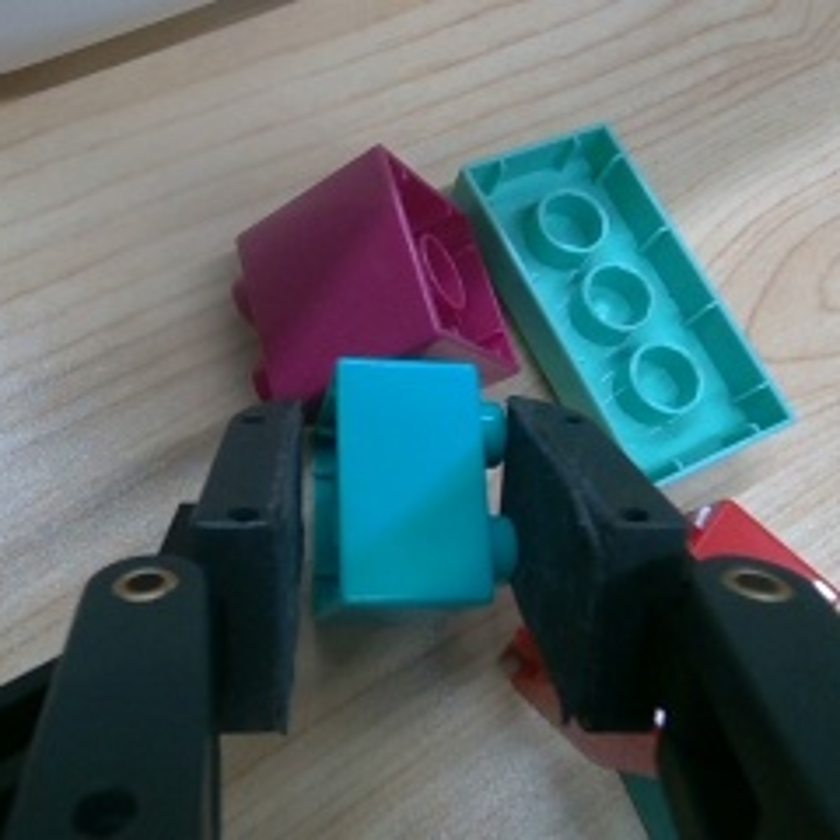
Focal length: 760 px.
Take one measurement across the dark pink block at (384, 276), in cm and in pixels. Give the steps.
Actual size ≈ 4.1 cm
Edges: (244, 312), (481, 252)
Size in pixels = √((481 - 244)² + (312 - 252)²) = 244 px
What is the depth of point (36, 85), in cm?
14.2
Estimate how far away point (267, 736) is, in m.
0.11
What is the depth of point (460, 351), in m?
0.09
